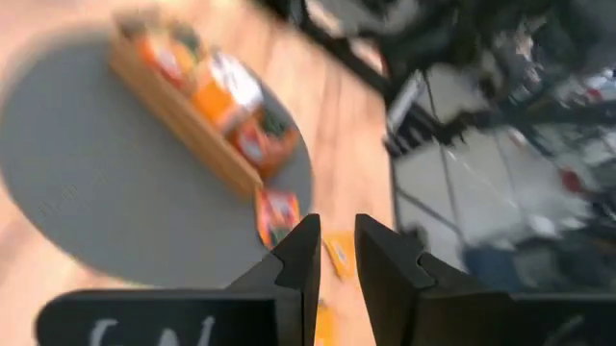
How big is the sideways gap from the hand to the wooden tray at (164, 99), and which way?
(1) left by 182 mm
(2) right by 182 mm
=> (1) left by 182 mm
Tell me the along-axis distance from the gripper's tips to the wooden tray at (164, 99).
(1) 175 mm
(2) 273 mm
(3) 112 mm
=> (2) 273 mm
